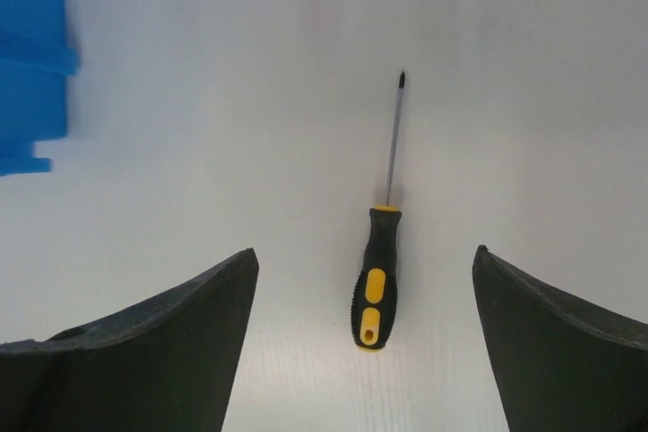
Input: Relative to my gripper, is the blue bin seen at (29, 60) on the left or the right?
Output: Left
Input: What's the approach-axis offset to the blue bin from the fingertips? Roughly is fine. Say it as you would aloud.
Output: Twelve centimetres
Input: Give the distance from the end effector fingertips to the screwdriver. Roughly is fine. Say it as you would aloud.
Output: Seven centimetres
